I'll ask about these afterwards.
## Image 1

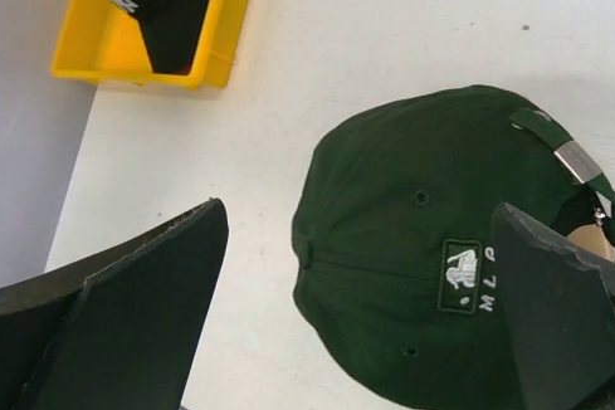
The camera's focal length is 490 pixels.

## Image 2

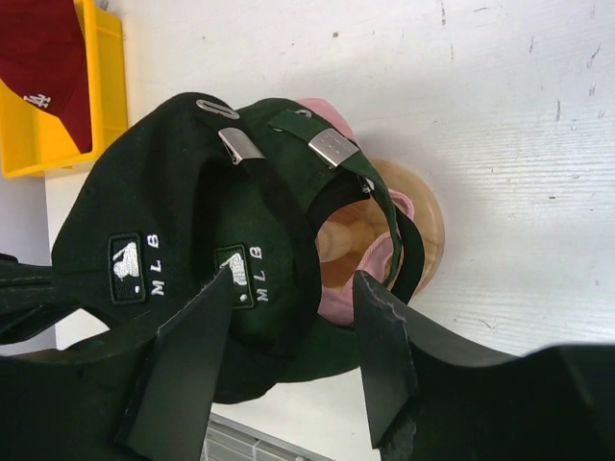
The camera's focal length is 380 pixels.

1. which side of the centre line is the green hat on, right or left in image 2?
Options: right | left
left
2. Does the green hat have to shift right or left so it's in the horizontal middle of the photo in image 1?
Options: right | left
left
